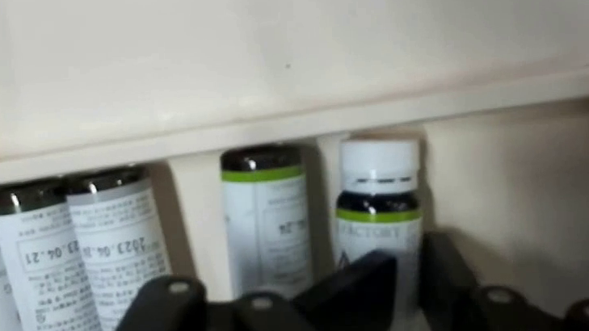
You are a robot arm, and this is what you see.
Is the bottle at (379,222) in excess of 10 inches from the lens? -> no
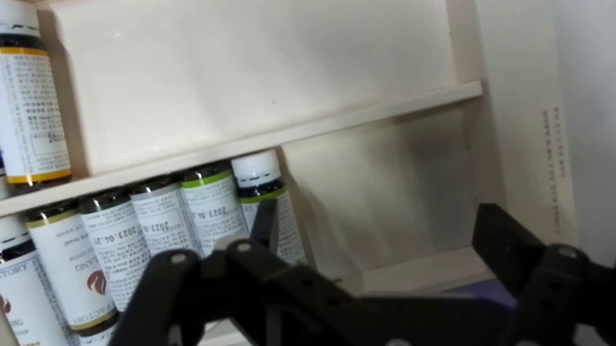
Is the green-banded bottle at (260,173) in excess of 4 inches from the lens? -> yes
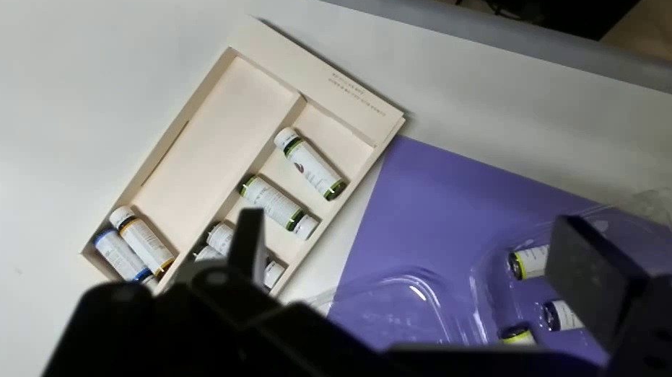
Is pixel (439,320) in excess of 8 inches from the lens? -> yes
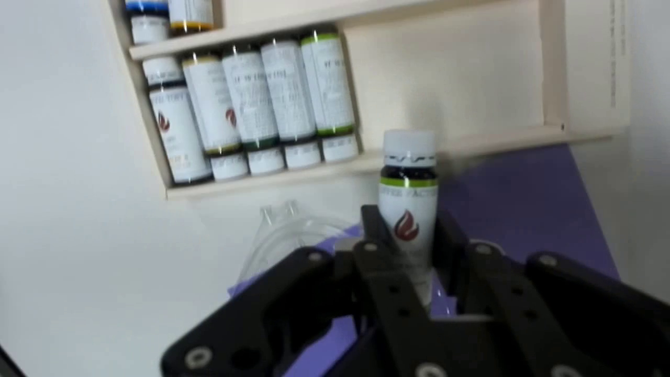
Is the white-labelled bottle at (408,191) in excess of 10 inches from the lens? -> no
